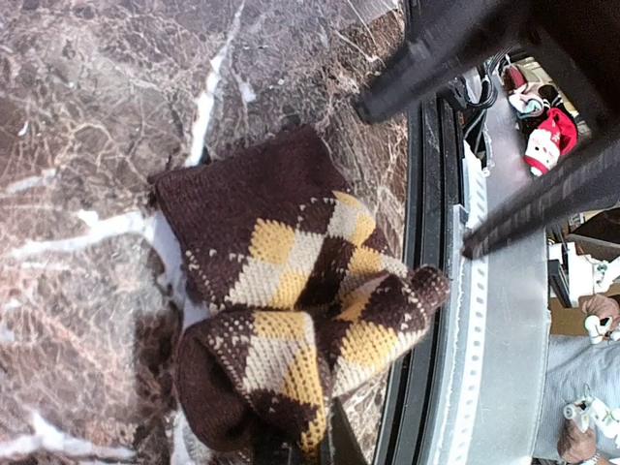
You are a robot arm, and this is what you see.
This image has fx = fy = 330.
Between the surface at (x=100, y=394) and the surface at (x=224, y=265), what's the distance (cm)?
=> About 4.9 cm
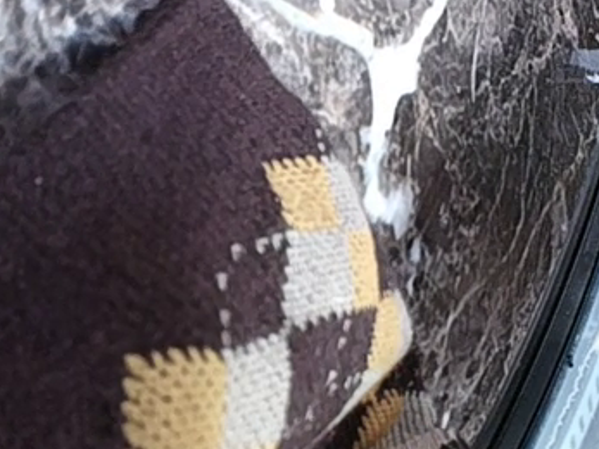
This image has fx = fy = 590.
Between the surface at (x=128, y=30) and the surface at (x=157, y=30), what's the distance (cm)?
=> About 0.5 cm
